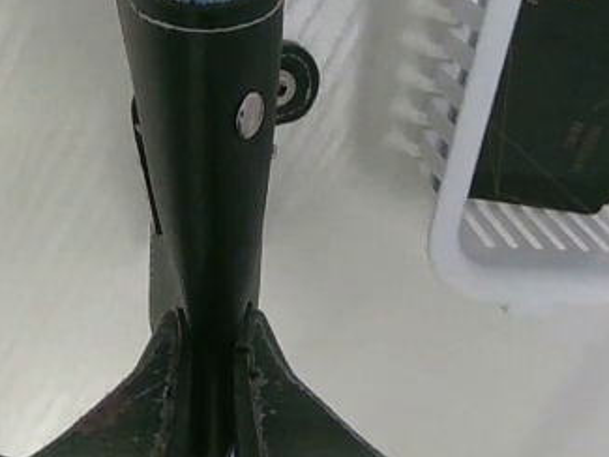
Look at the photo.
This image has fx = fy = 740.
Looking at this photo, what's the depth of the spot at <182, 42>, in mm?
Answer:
92 millimetres
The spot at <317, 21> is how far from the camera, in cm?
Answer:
19.1 centimetres
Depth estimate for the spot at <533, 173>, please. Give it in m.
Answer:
0.218 metres
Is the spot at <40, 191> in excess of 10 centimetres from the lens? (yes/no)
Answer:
Yes
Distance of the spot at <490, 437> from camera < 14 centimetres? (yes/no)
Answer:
No
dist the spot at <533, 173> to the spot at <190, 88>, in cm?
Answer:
14.6 centimetres
